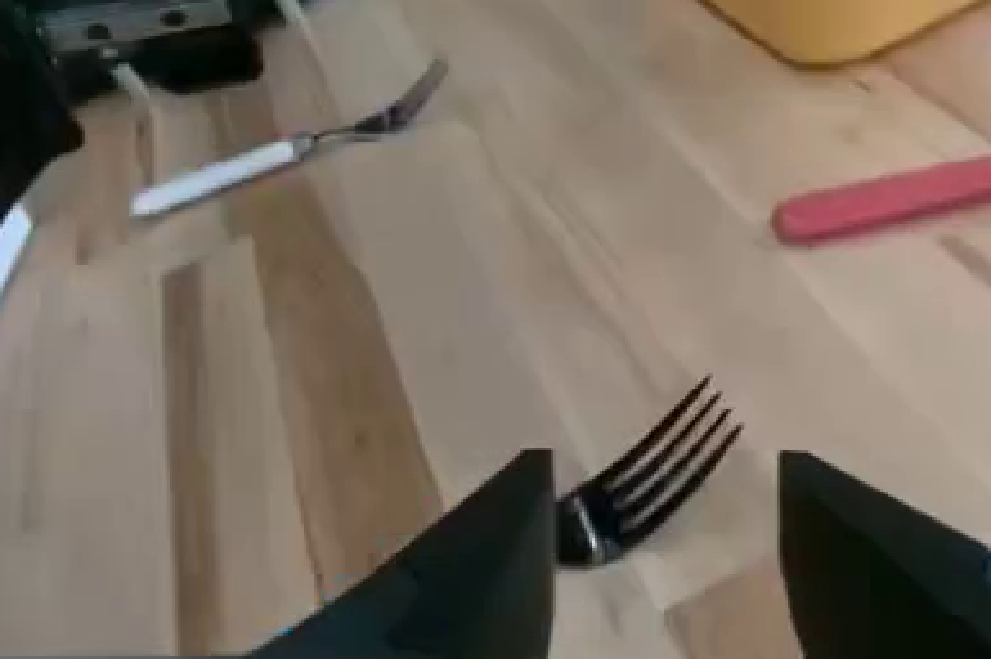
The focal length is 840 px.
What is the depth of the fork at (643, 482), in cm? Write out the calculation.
Physical span ≈ 2.3 cm
Endpoints: (621, 456), (670, 513)
Span in the image = √((670 − 621)² + (513 − 456)²) = 75 px
Distance from the camera = focal length × physical span ÷ span in the image = 840 × 2.3 ÷ 75 = 25.8 cm
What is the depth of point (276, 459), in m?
0.284
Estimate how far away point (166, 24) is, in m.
0.239
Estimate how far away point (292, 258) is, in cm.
35.6
